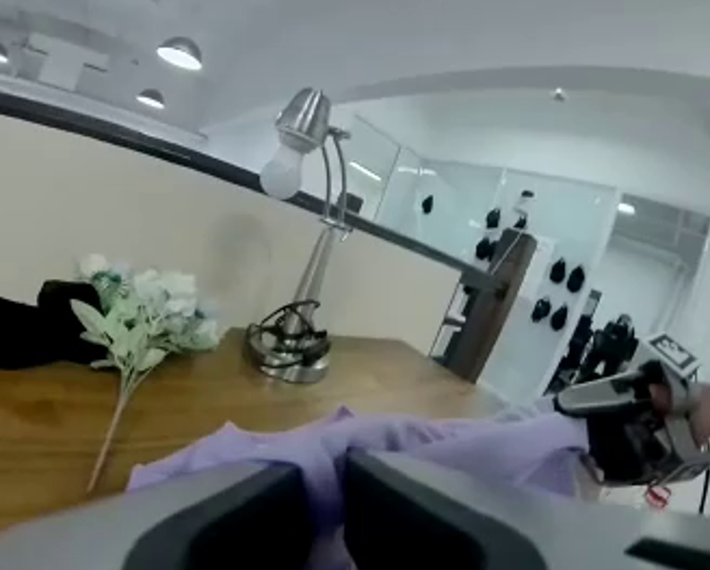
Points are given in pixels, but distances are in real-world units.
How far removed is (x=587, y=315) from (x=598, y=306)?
0.183m

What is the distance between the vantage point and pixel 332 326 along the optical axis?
739 millimetres

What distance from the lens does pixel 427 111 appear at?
4045mm

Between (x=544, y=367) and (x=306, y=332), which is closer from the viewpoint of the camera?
(x=306, y=332)

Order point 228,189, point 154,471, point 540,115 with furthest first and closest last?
1. point 540,115
2. point 228,189
3. point 154,471

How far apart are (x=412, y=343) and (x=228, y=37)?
4.137m

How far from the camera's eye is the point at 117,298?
32.8 cm

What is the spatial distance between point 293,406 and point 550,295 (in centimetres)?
332.4

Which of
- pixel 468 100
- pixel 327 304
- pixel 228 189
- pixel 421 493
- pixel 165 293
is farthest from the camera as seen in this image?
pixel 468 100

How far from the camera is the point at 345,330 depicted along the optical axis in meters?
0.772

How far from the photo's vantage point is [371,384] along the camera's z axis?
57.1 cm

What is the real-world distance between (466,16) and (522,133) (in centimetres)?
199.2

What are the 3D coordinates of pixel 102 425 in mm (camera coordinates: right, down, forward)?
(-231, 131, 235)

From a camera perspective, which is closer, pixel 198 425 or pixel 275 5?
pixel 198 425

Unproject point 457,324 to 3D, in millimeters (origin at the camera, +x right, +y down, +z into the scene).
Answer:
(425, 159, 1324)

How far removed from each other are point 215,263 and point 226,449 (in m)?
0.345

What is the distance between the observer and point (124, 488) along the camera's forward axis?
0.191m

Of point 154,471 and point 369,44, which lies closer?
point 154,471

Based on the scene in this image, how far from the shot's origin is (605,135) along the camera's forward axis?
108.30 inches

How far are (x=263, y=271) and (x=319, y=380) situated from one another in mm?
223

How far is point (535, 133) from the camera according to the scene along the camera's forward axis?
325.2 cm

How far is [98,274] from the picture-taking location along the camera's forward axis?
1.085 feet

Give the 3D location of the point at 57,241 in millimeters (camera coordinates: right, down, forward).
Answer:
(-408, -63, 344)
